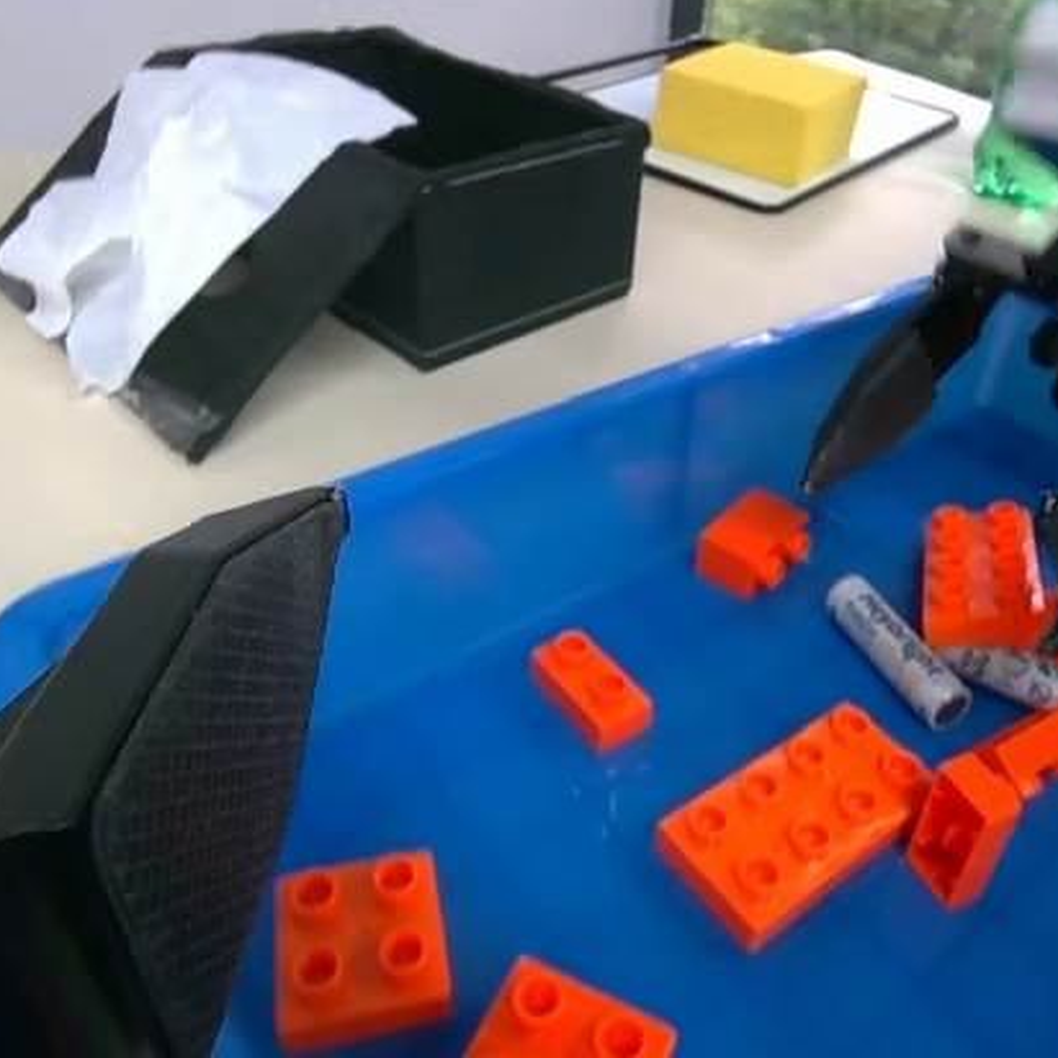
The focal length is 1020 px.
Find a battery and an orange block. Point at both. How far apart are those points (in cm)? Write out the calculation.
Battery: at (879, 631), depth ~ 27.1 cm
Orange block: at (364, 974), depth ~ 18.3 cm
Offset across the image ~ 12.7 cm
Depth offset = 27.1 - 18.3 = 8.8 cm
Distance = sqrt(offset across the image**2 + depth offset**2) = sqrt(12.7**2 + 8.8**2) = 15.5 cm
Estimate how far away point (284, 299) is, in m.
0.35
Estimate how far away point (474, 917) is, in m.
0.21
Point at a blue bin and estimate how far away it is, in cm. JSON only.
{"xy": [526, 832], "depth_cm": 22.5}
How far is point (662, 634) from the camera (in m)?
0.28
